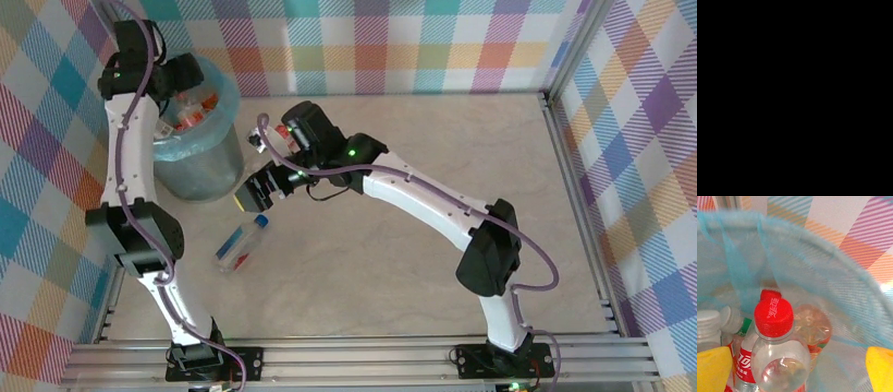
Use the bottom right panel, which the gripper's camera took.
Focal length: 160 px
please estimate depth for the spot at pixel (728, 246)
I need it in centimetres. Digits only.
15.5
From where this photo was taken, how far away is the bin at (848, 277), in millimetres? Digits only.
156
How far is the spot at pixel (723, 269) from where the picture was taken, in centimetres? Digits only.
17.9
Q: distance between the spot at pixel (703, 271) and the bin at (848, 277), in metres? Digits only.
0.150
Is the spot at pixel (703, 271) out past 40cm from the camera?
No
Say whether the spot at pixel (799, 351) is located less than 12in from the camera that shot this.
Yes
